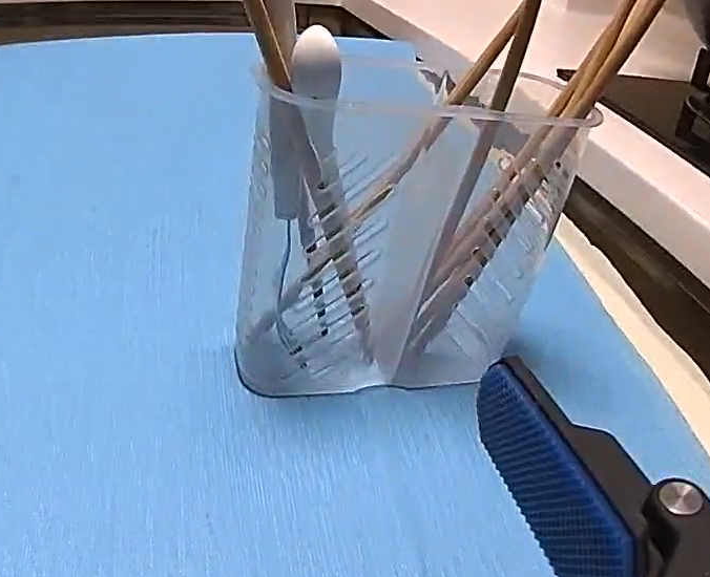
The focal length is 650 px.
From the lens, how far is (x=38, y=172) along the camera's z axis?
0.42 meters

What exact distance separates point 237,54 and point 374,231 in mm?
473

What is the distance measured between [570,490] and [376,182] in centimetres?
17.8

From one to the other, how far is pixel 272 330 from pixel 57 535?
0.13m

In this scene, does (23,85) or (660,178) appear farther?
(23,85)

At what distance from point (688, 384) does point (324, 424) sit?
238mm

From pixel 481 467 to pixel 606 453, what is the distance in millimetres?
216

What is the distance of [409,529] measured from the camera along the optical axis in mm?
264

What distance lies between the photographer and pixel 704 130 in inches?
24.00

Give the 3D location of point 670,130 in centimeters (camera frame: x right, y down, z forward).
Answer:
(32.5, -14.2, 58.5)

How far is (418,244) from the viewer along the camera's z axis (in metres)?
0.28

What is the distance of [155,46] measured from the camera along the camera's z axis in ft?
2.14

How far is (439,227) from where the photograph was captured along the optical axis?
275mm

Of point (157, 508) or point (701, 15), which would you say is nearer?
point (157, 508)

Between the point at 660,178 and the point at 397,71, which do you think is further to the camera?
the point at 397,71

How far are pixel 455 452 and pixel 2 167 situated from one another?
368 mm

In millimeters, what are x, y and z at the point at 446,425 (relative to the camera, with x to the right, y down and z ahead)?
(47, 69, 317)

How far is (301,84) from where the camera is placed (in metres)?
0.22

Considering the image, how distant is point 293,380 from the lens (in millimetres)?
310

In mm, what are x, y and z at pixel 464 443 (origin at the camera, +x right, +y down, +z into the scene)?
(55, 76, 309)

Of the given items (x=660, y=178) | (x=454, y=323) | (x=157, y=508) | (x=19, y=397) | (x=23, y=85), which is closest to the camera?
(x=157, y=508)

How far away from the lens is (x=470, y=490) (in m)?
0.29

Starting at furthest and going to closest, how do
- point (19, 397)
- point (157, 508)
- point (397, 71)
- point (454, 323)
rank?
point (397, 71) > point (454, 323) > point (19, 397) > point (157, 508)
